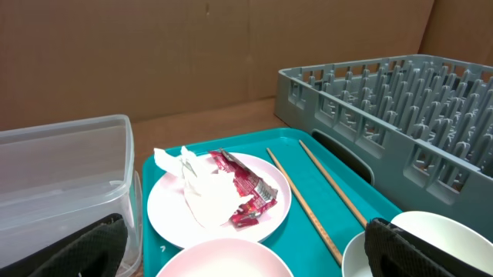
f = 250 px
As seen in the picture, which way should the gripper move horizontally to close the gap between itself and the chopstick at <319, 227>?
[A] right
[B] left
A
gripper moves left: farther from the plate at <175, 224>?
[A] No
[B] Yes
A
